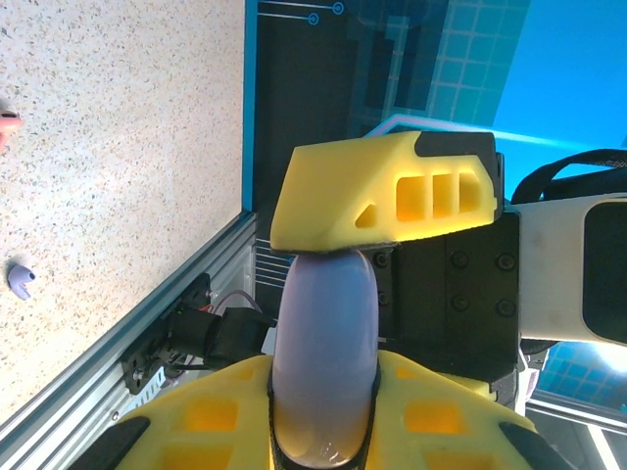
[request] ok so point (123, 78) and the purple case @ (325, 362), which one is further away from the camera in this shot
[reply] Point (123, 78)
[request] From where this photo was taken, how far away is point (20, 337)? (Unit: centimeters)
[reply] 30.9 cm
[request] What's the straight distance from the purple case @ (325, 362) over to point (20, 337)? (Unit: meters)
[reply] 0.349 m
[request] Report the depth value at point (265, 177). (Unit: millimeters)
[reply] 755 mm
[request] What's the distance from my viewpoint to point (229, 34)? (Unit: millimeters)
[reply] 540 mm
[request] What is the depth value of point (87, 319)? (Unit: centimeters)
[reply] 38.0 cm
